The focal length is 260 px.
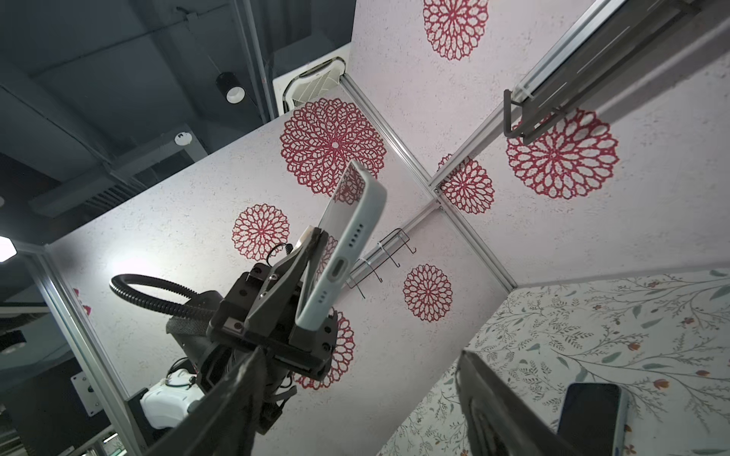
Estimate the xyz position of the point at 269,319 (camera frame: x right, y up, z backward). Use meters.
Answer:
(-0.069, -0.067, -0.188)

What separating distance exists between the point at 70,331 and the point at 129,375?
0.171 m

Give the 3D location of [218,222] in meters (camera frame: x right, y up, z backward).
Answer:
(-0.441, -0.002, -0.778)

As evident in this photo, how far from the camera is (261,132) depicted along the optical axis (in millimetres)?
890

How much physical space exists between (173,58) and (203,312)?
319.4cm

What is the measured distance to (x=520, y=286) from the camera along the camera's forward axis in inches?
31.68

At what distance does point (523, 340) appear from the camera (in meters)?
0.587

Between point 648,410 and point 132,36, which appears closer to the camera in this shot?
point 648,410

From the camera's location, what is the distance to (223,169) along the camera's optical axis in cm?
82.9

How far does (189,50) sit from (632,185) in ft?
11.101

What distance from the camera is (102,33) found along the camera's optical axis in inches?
80.09

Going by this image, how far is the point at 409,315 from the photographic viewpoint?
805mm

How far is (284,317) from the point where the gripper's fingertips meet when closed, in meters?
0.133

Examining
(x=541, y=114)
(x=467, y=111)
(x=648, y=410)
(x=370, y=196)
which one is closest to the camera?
(x=370, y=196)

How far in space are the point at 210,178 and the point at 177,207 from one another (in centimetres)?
12.4

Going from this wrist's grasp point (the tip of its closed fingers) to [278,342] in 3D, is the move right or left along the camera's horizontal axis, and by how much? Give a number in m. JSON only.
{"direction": "left", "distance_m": 0.063}

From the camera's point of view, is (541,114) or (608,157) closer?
(541,114)

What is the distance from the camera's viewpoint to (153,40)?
227.1 cm

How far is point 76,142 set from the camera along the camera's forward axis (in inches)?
78.79

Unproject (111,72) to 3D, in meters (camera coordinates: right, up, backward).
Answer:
(-2.202, 1.230, -2.225)

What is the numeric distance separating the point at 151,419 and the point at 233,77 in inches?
92.05

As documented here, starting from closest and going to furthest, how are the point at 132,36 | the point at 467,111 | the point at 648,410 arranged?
the point at 648,410 < the point at 467,111 < the point at 132,36

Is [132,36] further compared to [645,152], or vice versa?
[132,36]

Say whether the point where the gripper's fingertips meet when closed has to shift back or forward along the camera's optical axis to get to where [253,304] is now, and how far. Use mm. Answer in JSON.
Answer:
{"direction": "forward", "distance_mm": 105}

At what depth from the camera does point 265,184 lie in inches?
33.06

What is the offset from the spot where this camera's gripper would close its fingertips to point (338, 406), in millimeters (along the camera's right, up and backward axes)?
(-68, -426, -607)

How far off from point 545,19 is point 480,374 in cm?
59.7
